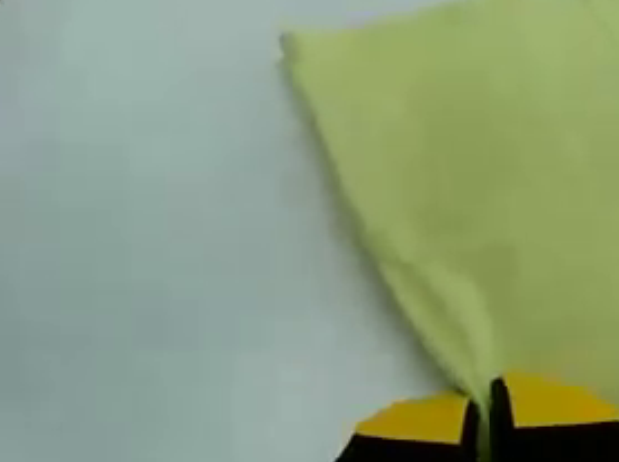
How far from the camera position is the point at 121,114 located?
0.236 m

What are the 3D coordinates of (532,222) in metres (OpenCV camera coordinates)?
(0.072, -0.002, 0.141)

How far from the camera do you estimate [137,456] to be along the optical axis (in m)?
0.137

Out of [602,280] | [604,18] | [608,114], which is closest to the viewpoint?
[602,280]

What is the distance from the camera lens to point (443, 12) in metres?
0.223

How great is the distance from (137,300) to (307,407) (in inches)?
2.98

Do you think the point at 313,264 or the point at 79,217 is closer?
the point at 313,264

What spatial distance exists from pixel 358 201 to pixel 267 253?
3.7cm

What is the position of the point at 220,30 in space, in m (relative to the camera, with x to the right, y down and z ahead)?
(-0.059, -0.115, 0.263)

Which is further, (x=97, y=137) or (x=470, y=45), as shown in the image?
(x=97, y=137)

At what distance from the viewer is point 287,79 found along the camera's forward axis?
0.724 ft

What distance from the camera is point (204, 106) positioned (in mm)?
223

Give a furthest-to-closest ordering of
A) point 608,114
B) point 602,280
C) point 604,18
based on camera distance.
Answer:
point 604,18 > point 608,114 > point 602,280

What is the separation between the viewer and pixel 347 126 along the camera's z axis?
18.8 centimetres

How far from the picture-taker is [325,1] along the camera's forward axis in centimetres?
26.0

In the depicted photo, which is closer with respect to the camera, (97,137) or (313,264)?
(313,264)

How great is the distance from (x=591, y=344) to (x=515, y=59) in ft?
0.451

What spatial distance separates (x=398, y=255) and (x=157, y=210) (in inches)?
4.03

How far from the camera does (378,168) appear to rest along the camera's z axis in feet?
0.560

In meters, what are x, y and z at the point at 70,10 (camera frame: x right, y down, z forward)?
(-0.227, -0.175, 0.350)

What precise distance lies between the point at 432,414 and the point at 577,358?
0.052 m

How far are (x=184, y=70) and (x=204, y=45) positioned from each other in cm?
2.2

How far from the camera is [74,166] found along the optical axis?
0.727ft
